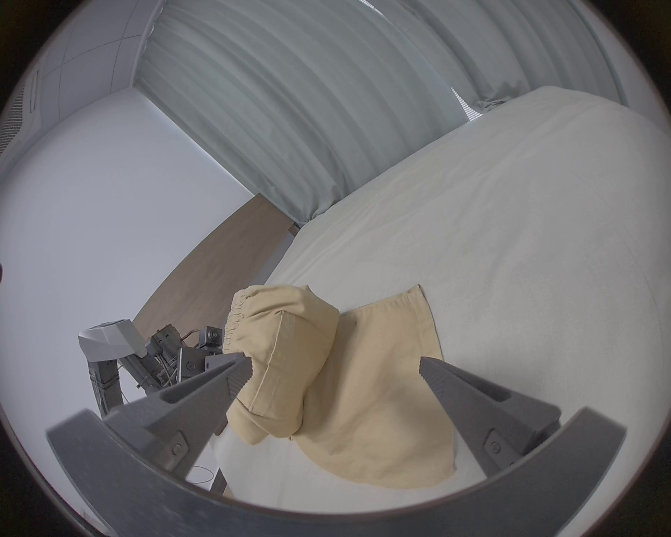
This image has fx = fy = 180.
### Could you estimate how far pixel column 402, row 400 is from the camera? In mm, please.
183 mm

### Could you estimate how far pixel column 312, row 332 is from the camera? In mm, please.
235 mm

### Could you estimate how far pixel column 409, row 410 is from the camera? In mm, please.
169 mm

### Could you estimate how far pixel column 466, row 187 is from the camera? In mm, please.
352 mm

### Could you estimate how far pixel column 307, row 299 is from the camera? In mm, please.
232 mm

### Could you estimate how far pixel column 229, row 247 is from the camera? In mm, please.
1083 mm

